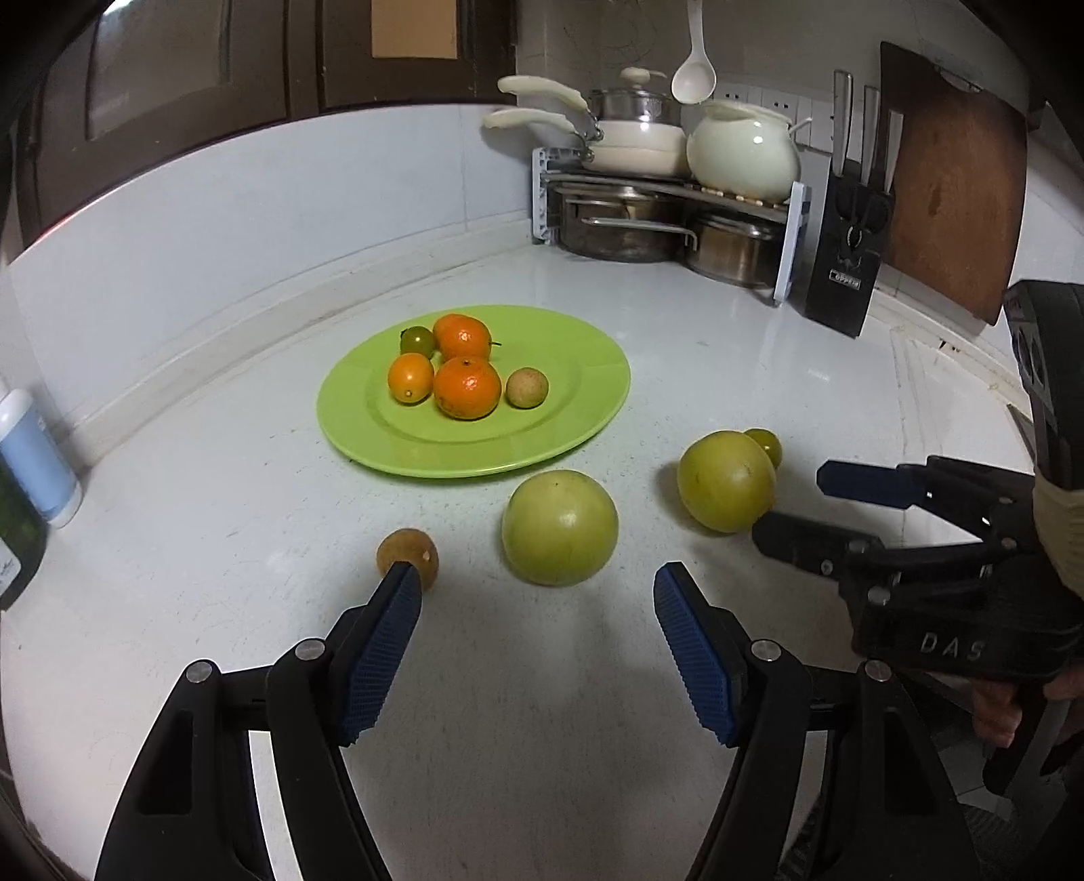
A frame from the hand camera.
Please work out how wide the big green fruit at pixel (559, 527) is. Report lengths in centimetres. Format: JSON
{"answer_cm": 4.8}

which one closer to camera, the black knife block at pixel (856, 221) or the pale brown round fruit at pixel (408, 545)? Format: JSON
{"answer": "pale brown round fruit"}

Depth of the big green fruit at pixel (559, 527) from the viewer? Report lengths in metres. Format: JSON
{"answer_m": 0.158}

